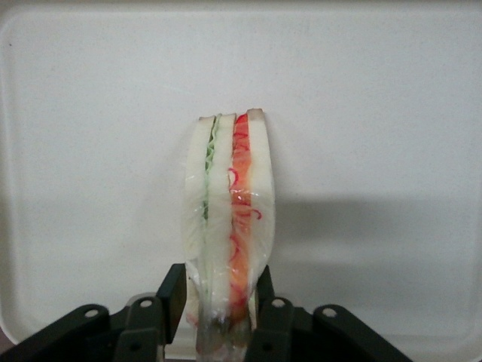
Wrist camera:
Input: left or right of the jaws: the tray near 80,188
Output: Left
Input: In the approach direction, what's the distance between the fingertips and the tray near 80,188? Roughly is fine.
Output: Approximately 0.07 m
